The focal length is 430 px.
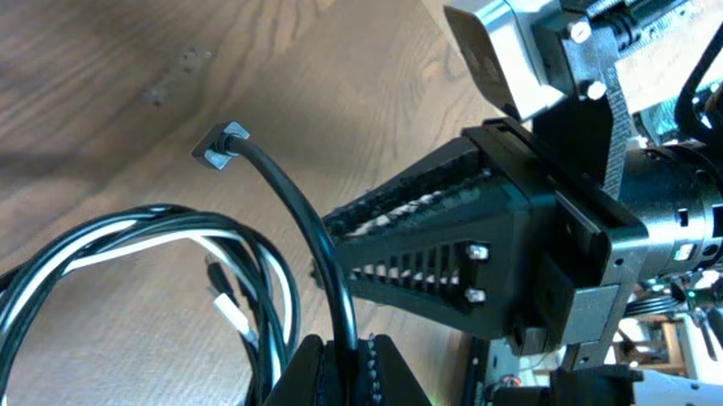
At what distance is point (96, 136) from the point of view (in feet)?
0.905

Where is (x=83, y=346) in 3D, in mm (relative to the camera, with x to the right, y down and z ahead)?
(-159, 82, 235)

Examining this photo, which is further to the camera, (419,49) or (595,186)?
(419,49)

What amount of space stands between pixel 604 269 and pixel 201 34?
1.178 ft

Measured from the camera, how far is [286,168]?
1.281 feet

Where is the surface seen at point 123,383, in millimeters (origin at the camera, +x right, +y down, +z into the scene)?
(-141, 107, 244)

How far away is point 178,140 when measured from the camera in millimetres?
319

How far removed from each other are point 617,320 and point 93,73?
1.092 ft

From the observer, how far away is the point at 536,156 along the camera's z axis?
174mm

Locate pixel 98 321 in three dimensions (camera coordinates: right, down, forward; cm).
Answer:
(-15.6, 7.0, 24.5)

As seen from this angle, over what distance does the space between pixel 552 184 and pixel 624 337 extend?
109.25 inches

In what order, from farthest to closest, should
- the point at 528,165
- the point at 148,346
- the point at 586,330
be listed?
the point at 148,346
the point at 528,165
the point at 586,330

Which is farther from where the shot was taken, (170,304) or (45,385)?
(170,304)

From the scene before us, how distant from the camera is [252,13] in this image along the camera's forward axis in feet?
1.383

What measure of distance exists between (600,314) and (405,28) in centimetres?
60.3

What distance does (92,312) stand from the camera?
0.243 m

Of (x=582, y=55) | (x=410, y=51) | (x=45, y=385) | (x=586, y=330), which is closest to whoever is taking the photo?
(x=582, y=55)

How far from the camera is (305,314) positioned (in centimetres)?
35.5

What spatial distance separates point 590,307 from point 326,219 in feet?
0.334

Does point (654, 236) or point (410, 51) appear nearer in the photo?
point (654, 236)

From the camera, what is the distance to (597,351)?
0.501 feet

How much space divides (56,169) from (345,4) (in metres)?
0.416

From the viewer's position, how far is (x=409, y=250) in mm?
156
